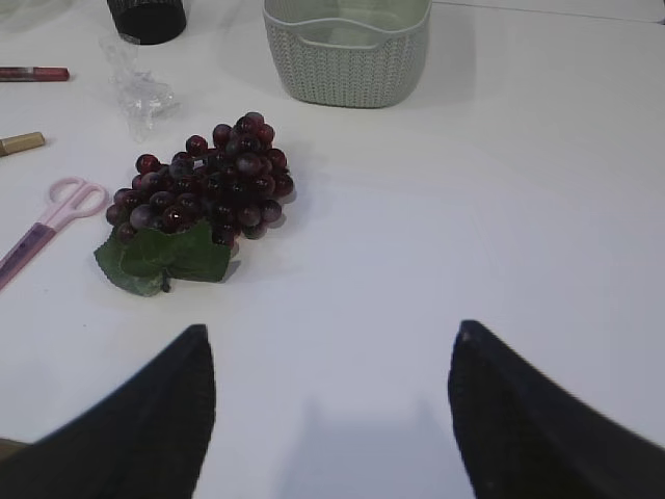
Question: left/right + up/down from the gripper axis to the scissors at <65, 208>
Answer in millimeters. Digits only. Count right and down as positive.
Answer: [-215, 88]

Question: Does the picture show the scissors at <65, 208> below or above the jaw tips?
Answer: above

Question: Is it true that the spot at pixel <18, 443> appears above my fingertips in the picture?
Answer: no

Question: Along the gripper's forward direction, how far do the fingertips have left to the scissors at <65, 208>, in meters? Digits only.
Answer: 0.305

